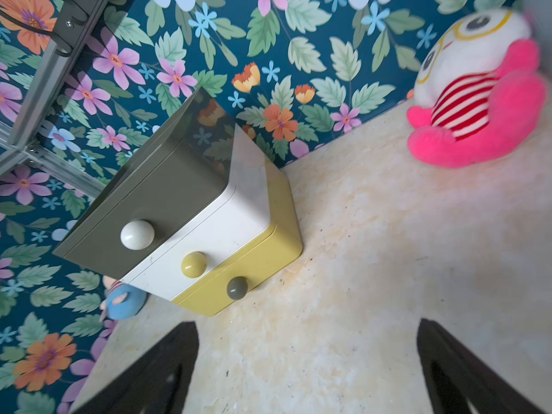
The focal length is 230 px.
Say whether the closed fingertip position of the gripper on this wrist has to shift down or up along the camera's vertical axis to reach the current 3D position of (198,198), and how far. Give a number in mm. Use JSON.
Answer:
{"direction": "up", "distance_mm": 57}

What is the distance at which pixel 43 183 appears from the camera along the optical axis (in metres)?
0.710

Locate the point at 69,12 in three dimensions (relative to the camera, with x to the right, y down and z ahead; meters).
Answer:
(-0.313, -0.278, 0.387)

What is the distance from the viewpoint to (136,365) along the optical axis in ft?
0.243

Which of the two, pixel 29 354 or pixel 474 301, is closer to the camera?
pixel 474 301

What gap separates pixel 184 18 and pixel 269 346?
0.477m

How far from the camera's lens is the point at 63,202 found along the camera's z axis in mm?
732

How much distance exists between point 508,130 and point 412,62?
0.234 m

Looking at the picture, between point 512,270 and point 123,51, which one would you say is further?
point 123,51

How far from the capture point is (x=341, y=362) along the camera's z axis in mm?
224

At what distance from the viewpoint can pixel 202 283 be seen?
336 mm

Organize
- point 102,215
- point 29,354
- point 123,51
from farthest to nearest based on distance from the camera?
point 29,354 > point 123,51 > point 102,215

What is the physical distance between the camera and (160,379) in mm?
79

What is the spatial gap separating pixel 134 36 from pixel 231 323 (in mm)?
478

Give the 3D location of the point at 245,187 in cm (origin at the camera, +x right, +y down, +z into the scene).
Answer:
(-3.6, -2.3, 29.9)

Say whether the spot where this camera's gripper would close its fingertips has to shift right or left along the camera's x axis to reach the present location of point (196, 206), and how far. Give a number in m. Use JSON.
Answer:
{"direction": "left", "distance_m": 0.096}

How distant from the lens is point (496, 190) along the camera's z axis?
20.8 centimetres

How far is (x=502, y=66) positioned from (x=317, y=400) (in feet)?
1.155

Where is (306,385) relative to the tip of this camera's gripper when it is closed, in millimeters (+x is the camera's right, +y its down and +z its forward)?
(20, 119, 140)

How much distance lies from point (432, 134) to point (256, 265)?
0.260 m

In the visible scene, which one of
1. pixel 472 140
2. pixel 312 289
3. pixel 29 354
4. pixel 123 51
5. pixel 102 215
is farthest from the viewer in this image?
pixel 29 354

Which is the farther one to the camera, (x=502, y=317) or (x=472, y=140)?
(x=472, y=140)

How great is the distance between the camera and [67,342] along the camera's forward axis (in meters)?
0.661

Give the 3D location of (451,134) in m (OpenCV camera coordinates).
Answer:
(0.182, -0.070, 0.220)

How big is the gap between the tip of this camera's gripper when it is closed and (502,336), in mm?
172

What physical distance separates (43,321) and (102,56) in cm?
60.2

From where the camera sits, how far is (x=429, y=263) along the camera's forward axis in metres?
0.216
